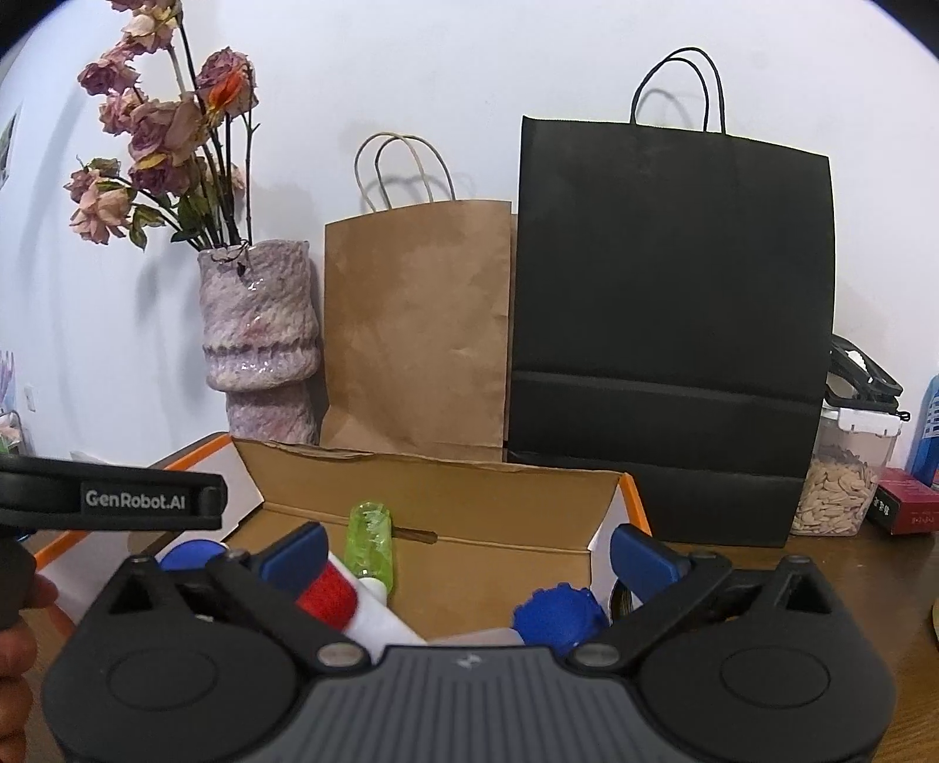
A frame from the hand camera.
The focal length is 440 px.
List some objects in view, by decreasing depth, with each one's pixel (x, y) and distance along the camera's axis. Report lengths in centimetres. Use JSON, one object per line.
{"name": "textured ceramic vase", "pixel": [261, 327], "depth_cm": 37.6}
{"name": "brown paper bag", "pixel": [416, 307], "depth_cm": 37.3}
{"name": "cardboard box", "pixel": [473, 541], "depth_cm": 32.3}
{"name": "black paper bag", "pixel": [674, 306], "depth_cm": 27.7}
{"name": "green plastic bottle", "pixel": [368, 553], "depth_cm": 27.0}
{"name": "dried pink flower", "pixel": [162, 176], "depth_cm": 26.4}
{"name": "dried pink flower", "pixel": [175, 129], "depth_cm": 24.1}
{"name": "red and white tube", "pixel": [340, 600], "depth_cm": 18.2}

